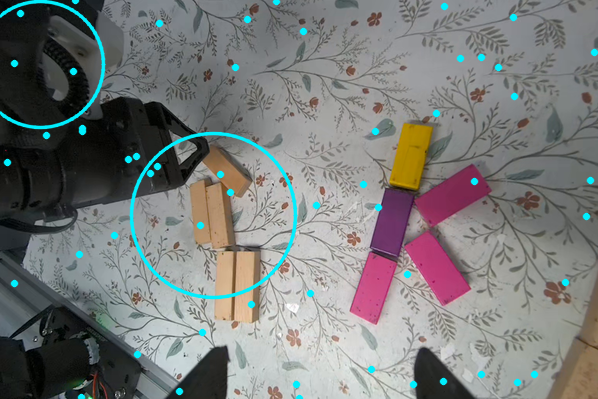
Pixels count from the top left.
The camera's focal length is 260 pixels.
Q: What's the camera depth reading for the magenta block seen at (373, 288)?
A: 258 mm
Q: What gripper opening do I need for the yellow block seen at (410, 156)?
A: 29 mm
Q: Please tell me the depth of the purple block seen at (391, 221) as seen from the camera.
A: 260 mm
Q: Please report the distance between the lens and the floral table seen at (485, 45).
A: 262 mm
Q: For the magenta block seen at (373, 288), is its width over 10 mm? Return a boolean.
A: true
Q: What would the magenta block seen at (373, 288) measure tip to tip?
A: 60 mm
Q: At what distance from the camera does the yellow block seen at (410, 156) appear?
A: 261 mm
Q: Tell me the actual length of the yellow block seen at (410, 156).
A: 62 mm
